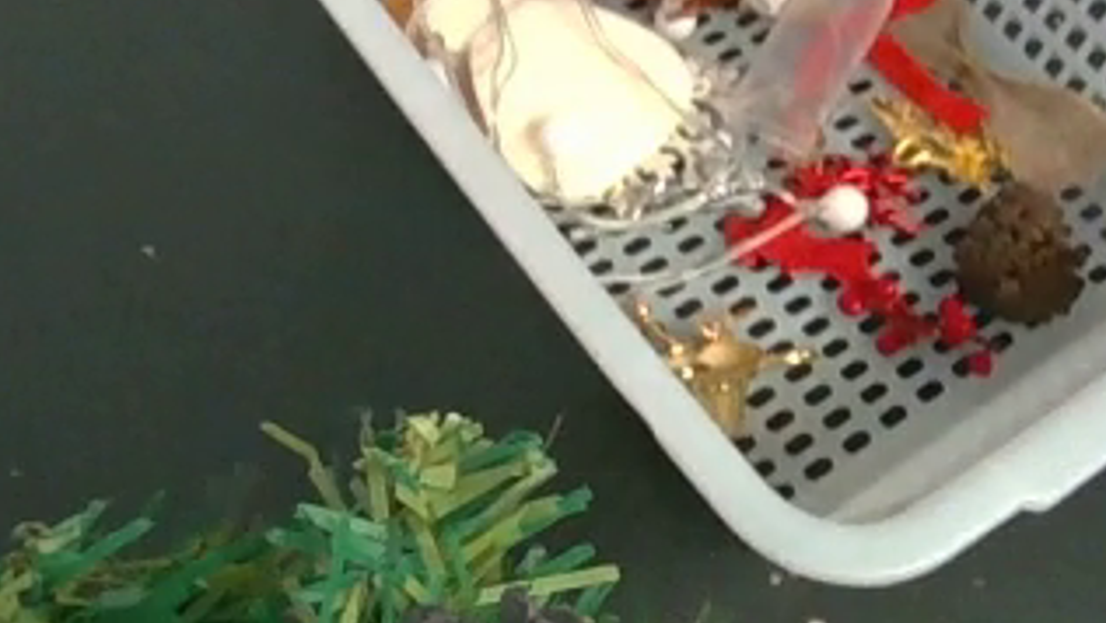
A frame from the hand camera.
How wide is the brown ball where the fingers would close on it?
0.041 m
distance camera the white bead @ x=841, y=211
0.456 m
Kindly provide the distance between the brown ball @ x=1020, y=264 and the white bead @ x=841, y=211.
0.059 m
